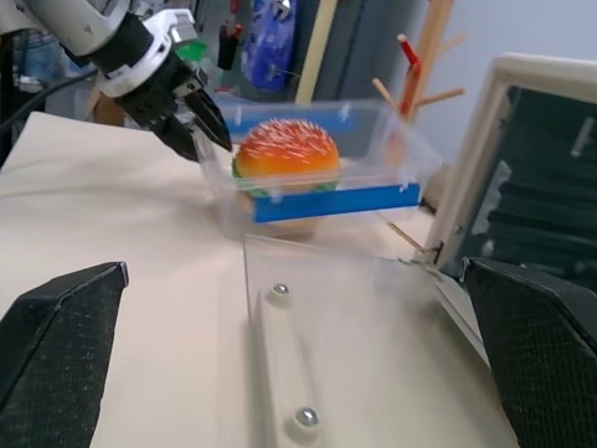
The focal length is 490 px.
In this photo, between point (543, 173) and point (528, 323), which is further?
point (543, 173)

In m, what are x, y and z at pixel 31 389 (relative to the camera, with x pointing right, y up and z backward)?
(-0.034, -0.021, -0.061)

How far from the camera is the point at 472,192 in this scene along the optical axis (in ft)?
1.140

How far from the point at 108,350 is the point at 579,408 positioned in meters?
0.077

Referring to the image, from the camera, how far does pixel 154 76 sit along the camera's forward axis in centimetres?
36.6

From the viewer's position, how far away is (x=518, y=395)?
84 millimetres

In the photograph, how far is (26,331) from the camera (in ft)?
0.216

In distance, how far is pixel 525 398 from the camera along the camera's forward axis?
0.081 metres

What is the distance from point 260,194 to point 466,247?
0.527 feet

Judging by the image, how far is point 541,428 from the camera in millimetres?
76

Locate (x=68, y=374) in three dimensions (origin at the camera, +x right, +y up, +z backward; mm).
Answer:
(-35, -23, -72)

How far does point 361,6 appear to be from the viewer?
3.510 feet

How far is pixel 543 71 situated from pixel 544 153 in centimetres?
8.2

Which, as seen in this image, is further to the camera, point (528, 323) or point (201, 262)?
point (201, 262)

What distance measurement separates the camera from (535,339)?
0.259 feet

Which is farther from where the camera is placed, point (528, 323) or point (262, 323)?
point (262, 323)

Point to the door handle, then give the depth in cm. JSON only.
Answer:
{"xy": [286, 397], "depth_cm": 21.0}

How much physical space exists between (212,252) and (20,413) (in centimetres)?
31.5
